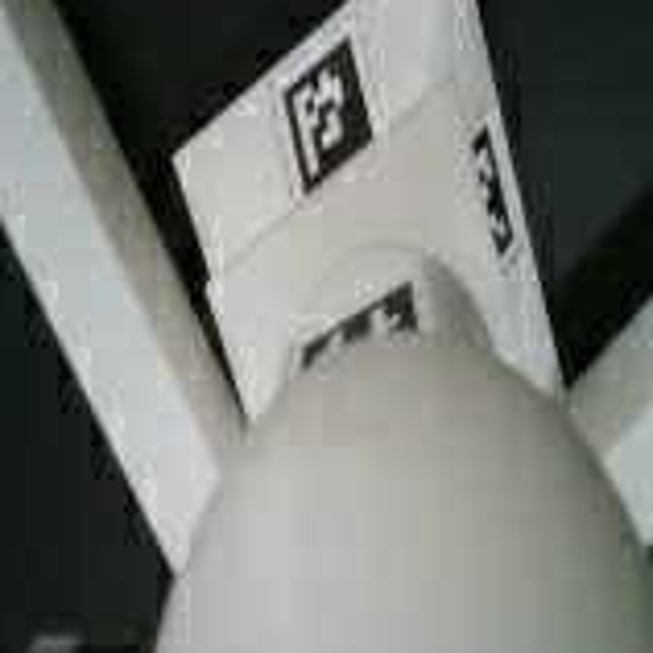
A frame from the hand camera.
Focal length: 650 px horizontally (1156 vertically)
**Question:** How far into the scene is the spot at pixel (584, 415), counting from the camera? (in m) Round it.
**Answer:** That's 0.18 meters.

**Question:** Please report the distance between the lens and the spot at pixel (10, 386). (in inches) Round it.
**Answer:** Approximately 8 inches.

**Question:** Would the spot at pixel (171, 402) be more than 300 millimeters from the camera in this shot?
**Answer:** No.

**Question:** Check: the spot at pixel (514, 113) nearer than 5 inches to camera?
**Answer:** No.

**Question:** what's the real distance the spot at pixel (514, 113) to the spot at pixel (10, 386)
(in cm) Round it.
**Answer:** approx 16 centimeters

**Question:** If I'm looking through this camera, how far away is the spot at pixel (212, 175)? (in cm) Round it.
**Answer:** Estimated at 19 centimeters.

